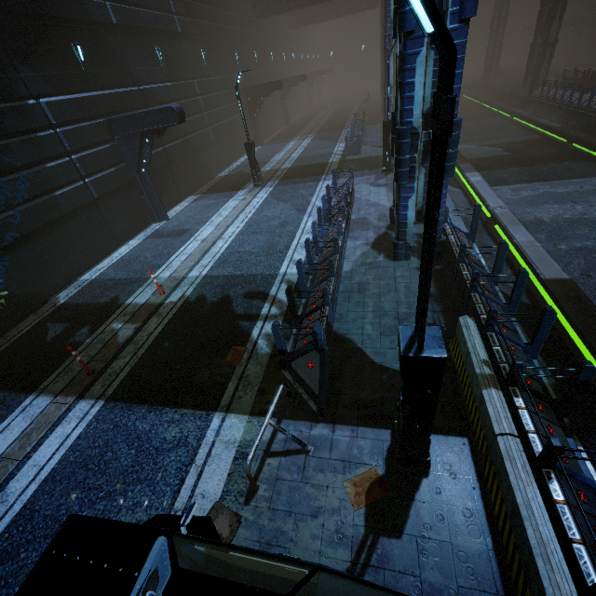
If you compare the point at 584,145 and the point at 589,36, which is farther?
the point at 589,36

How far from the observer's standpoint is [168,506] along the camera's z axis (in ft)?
15.6

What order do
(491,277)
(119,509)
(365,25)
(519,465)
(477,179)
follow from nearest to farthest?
(519,465) → (119,509) → (491,277) → (477,179) → (365,25)

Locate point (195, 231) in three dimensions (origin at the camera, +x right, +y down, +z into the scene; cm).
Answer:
(-490, -317, 1419)

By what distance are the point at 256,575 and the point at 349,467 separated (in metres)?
2.29

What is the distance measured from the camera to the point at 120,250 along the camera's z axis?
1380 centimetres

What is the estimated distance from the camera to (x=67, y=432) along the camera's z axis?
6.23 metres

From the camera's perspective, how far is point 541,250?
9.03 meters

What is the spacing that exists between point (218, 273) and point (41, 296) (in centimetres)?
662

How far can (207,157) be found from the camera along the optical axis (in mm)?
21594

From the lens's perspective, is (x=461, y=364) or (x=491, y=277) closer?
(x=461, y=364)

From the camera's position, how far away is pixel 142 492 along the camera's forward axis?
16.4 feet

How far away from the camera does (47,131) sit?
11.0m

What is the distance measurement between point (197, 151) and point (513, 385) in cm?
2208

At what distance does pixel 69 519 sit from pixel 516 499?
497 cm

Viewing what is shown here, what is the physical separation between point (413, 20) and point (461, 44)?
106cm

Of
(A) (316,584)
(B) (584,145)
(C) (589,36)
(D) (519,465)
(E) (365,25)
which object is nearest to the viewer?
(A) (316,584)

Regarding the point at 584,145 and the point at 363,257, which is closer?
the point at 363,257

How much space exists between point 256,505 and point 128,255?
12.2 m

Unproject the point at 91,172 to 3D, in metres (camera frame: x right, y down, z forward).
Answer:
(-8.76, -5.32, 12.66)

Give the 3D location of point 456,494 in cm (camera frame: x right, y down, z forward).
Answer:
(227, 280, 425)

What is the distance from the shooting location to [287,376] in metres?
6.38

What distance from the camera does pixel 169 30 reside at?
57.2ft
